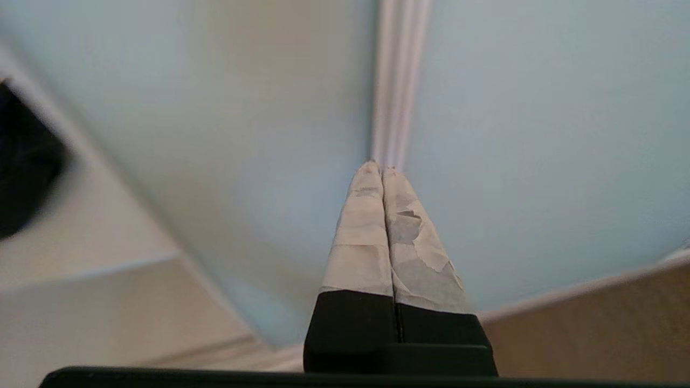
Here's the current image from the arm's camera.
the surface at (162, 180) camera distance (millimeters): 296
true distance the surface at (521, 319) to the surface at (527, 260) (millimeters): 486
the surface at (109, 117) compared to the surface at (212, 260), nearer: surface at (109, 117)
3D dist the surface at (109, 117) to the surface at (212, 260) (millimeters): 217
